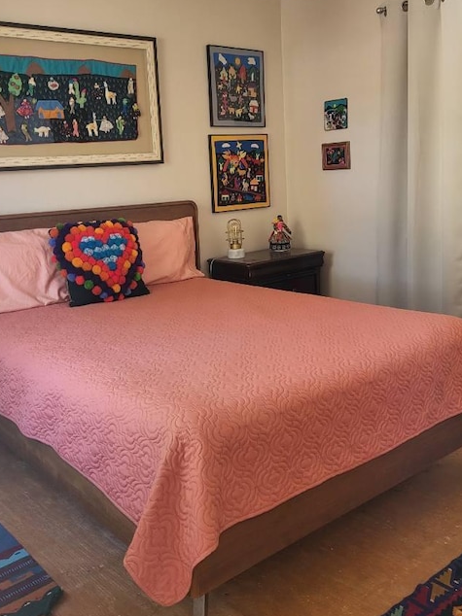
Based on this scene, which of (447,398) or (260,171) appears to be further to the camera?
(260,171)

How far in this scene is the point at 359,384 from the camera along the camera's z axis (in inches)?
77.4

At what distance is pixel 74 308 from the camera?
9.62ft

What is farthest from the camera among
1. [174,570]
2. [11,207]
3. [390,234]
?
[390,234]

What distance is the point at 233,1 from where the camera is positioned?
3957 millimetres

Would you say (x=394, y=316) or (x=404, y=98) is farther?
(x=404, y=98)

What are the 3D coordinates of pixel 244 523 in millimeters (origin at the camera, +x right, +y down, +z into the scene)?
(36, 586, 1680)

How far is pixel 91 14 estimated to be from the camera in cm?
332

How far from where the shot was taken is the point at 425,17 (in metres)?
3.43

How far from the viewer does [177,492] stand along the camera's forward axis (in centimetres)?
159

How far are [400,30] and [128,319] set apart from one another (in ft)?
7.87

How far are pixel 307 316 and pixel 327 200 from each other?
6.10 feet

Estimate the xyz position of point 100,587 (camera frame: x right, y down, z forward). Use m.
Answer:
(-0.43, 0.91, 2.00)

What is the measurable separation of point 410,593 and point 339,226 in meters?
2.72

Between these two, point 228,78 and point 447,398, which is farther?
point 228,78

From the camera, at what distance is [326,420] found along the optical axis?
1.86m

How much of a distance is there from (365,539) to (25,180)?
240 cm

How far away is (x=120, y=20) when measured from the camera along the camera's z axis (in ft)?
11.3

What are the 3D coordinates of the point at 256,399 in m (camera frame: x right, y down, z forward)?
(0.07, 0.26, 1.75)

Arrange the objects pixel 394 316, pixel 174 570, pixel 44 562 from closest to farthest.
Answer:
pixel 174 570
pixel 44 562
pixel 394 316

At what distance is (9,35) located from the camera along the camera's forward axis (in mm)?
3018

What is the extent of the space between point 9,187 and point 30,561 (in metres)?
1.90

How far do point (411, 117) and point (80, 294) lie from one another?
2158 mm
